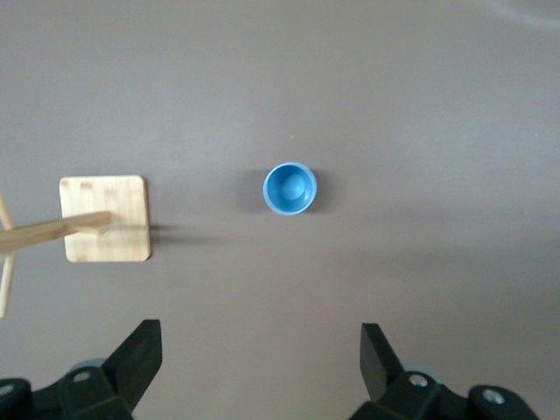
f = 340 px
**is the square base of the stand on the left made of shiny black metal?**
no, the square base looks like light-coloured wood.

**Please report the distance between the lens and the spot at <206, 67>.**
Somewhere near 59.7 cm.

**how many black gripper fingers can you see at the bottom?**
two

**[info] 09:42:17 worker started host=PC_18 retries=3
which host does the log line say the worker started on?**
the log line gives the host as PC_18.

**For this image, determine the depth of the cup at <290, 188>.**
Around 60.7 cm.

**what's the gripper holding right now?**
nothing

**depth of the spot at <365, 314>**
I'd say 64.0 cm.

